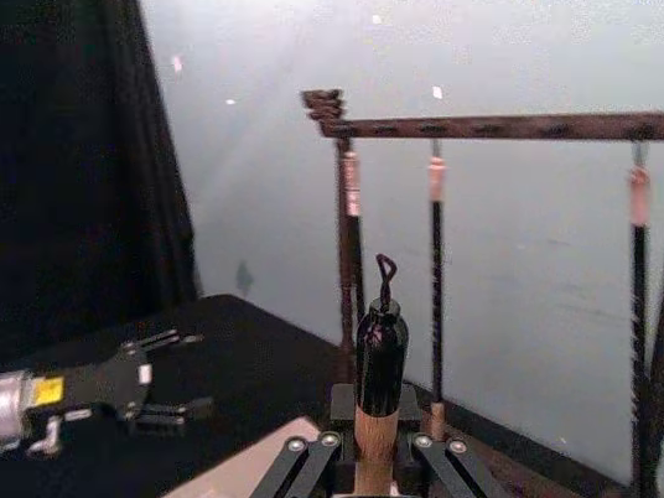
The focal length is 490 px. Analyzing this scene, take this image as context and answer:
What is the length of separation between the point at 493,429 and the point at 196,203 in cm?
72.9

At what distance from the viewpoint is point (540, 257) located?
0.46 meters

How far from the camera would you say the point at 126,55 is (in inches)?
37.88

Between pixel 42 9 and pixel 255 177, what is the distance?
1.635ft

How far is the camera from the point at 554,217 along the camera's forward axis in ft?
1.42

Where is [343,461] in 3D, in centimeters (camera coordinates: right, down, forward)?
(0.4, 7.1, 16.2)

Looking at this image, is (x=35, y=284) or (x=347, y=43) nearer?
(x=347, y=43)

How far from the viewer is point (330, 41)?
0.60 meters

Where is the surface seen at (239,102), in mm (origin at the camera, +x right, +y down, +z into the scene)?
(-149, -238, 793)

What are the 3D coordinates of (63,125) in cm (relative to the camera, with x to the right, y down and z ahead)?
(-50.0, -23.0, 92.1)

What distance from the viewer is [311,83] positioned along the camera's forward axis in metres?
0.64

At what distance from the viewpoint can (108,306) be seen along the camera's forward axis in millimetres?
1023

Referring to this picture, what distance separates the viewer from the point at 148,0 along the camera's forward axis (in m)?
0.95

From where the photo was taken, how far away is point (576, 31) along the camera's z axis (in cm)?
37.9

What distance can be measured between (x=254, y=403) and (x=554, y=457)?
1.158 ft

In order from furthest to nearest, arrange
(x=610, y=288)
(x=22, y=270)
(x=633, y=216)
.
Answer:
(x=22, y=270)
(x=610, y=288)
(x=633, y=216)

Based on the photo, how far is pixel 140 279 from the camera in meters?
1.06

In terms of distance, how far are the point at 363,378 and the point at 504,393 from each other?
1.398 feet

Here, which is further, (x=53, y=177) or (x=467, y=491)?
(x=53, y=177)

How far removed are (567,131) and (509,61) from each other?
0.21 meters

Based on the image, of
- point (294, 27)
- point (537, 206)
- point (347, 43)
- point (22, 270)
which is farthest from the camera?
point (22, 270)

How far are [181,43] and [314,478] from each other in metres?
0.90

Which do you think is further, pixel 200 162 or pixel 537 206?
pixel 200 162
